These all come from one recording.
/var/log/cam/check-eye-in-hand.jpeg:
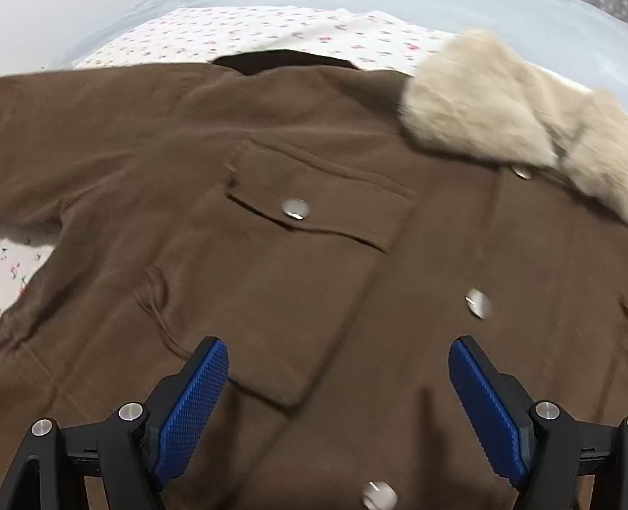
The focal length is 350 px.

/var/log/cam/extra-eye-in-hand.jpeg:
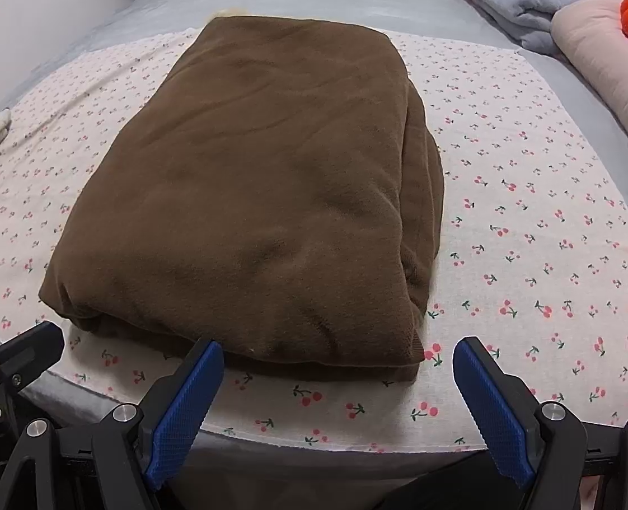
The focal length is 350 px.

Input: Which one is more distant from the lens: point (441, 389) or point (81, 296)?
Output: Point (441, 389)
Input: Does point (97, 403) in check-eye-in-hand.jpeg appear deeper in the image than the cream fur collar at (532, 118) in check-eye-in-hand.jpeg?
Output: No
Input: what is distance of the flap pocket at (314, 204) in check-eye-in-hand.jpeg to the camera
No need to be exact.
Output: ~21 centimetres
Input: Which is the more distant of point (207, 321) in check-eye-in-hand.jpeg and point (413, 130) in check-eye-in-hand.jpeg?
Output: Point (413, 130) in check-eye-in-hand.jpeg
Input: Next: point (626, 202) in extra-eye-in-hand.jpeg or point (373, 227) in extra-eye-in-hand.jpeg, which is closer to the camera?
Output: Point (373, 227) in extra-eye-in-hand.jpeg
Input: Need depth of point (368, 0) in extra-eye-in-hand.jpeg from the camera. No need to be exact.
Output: ~79 centimetres
